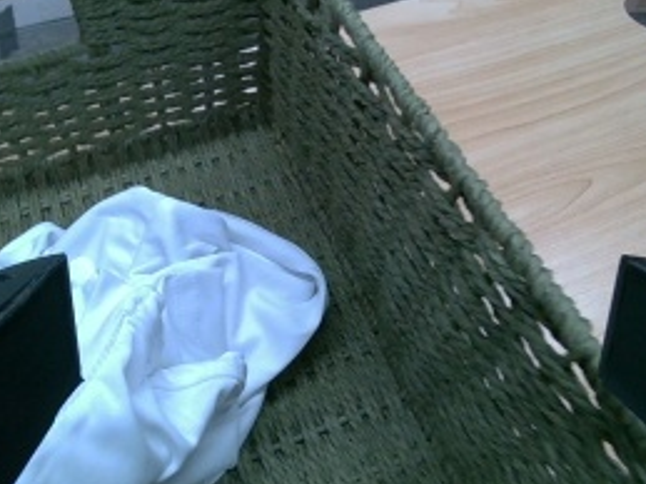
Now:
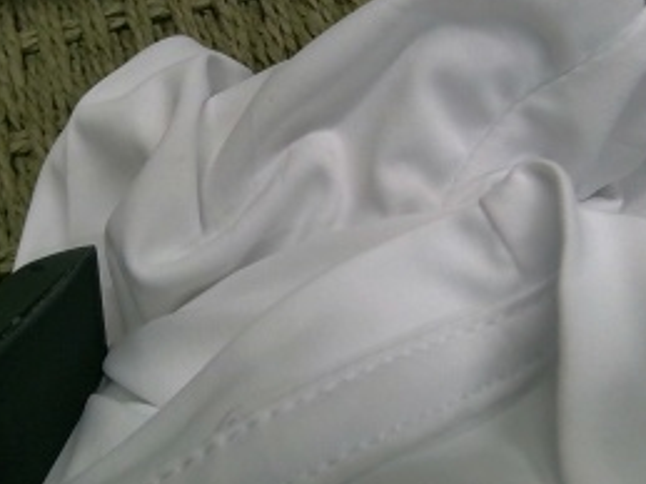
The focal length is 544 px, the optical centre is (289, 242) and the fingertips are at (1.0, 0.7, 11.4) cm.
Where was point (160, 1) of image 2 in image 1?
[46, 200]
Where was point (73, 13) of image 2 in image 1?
[5, 209]
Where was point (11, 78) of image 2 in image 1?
out of view
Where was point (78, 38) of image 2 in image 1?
[6, 221]
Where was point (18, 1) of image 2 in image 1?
out of view
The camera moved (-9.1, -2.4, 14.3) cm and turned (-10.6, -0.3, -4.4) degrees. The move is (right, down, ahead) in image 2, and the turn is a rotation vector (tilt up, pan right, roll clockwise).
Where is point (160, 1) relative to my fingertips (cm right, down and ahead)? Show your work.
Same point in image 1: (46, 200)
Lens distortion: small
Corrected for the turn = (46, 200) rotated by (10.6, 0.3, 4.4) degrees = (49, 77)
Disparity in x = 49 - 160 = -111 px
Pixels from centre = 49 - 289 = -240 px
Depth = (focal length · move right - pixels from centre · move ahead) / disparity = (544 · (-9.1) - (-240) · 14.3) / (-111) = (-4950.4 - (-3432)) / (-111) = -1518.4 / (-111) = 13.7 cm
Right of the camera = (x - centre x) · depth / focal length = (160 - 289) · 13.7 / 544 = -3.2 cm
Down from the camera = (y - centre y) · depth / focal length = (1 - 242) · 13.7 / 544 = -6.1 cm
Offset = (right, down, depth) - fingertips = (-3.2, -6.1, 13.7) - (1.0, 0.7, 11.4) = (-4.2, -6.8, 2.3) cm
Between the fingers? no
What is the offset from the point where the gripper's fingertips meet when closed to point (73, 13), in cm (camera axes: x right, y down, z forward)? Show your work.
Same point in image 1: (5, 209)
Lens distortion: small
Corrected for the turn = (5, 209) rotated by (10.6, 0.3, 4.4) degrees = (7, 83)
Disparity in y = 83 - 13 = 70 px
Pixels from centre = 83 - 242 = -159 px
Depth = (focal length · move down - pixels from centre · move ahead) / disparity = (544 · (-2.4) - (-159) · 14.3) / 70 = (-1305.6 - (-2273.7)) / 70 = 968.1 / 70 = 13.8 cm
Right of the camera = (x - centre x) · depth / focal length = (73 - 289) · 13.8 / 544 = -5.5 cm
Down from the camera = (y - centre y) · depth / focal length = (13 - 242) · 13.8 / 544 = -5.8 cm
Offset = (right, down, depth) - fingertips = (-5.5, -5.8, 13.8) - (1.0, 0.7, 11.4) = (-6.5, -6.5, 2.4) cm
Between the fingers? no
